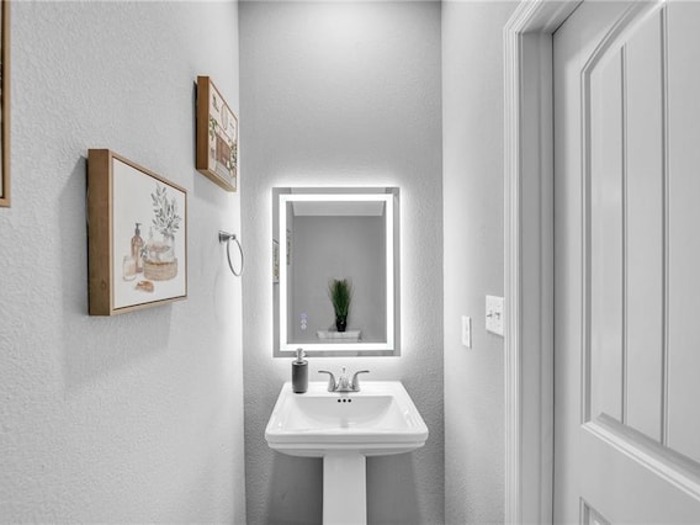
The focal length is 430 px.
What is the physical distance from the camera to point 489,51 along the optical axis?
4.51 ft

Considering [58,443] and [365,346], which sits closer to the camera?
[58,443]

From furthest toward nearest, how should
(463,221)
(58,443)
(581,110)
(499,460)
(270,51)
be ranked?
(270,51), (463,221), (499,460), (581,110), (58,443)

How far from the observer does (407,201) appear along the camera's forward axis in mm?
1988

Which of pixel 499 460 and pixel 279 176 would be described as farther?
pixel 279 176

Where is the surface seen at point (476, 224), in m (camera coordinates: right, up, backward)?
(0.44, 0.13, -1.51)

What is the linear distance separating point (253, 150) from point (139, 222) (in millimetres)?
1142

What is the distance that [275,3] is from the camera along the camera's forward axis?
6.44ft

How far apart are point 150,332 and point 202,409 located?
486 millimetres

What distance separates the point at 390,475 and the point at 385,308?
76cm

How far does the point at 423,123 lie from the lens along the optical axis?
1.98m

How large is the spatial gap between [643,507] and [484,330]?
0.66m

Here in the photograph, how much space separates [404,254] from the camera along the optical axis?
6.52 ft

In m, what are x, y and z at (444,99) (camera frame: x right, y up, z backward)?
(0.42, 0.73, -1.95)

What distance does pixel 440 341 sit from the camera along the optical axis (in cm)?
199

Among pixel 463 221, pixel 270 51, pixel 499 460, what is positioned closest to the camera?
pixel 499 460

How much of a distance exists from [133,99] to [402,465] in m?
1.80

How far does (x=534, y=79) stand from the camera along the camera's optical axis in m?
1.16

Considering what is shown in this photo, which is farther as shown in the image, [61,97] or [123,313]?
[123,313]

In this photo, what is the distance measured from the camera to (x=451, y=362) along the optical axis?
187cm

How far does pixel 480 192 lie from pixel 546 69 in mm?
424

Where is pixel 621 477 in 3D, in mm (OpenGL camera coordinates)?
(552, -437, -893)

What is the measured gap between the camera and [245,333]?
6.45ft
